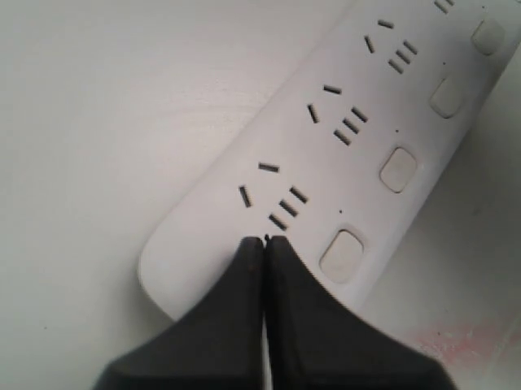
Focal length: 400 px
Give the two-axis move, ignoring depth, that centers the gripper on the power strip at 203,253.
left by 2.0 cm, up by 0.3 cm
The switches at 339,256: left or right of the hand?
right
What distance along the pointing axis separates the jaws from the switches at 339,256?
2.4 cm
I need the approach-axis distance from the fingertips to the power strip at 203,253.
1.2 cm
